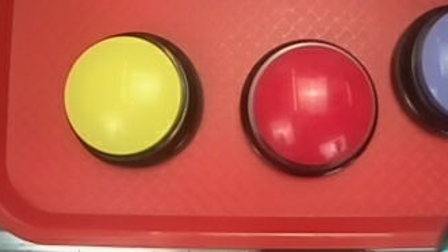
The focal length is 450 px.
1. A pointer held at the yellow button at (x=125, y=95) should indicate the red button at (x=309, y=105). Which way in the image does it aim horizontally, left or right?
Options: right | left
right
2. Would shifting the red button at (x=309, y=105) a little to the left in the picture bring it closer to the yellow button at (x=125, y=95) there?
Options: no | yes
yes
